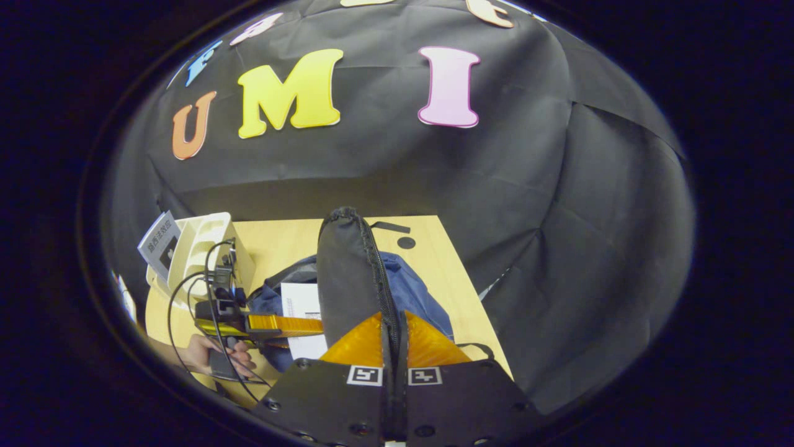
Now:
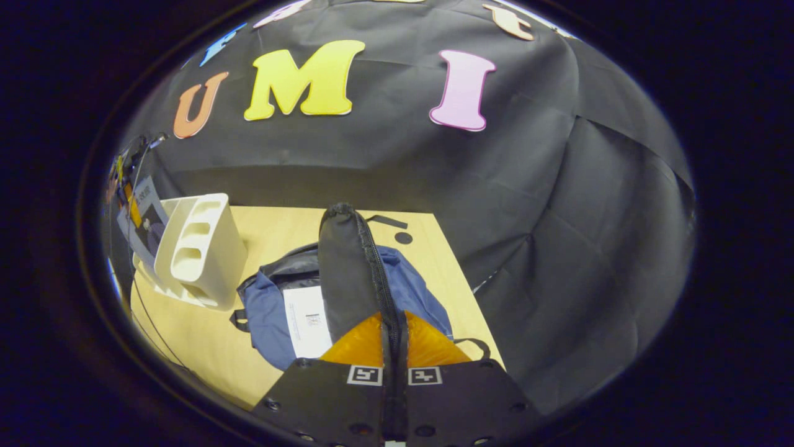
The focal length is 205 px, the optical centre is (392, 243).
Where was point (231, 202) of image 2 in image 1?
[235, 219]
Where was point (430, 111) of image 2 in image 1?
[418, 112]
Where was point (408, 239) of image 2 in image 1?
[411, 244]
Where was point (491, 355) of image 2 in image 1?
[495, 356]
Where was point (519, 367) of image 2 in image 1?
[533, 367]
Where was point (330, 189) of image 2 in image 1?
[330, 199]
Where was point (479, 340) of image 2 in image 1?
[482, 344]
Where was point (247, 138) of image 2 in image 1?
[243, 155]
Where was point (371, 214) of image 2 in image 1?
[373, 221]
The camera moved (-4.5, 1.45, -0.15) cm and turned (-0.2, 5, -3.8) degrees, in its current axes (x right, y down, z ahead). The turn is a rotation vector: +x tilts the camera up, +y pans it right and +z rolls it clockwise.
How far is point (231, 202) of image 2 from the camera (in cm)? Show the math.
Same point in image 1: (235, 219)
Lens distortion: too large to triangulate
Depth ~ 60.5 cm
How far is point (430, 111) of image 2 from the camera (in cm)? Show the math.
Same point in image 1: (418, 112)
Lens distortion: too large to triangulate
Depth ~ 44.5 cm
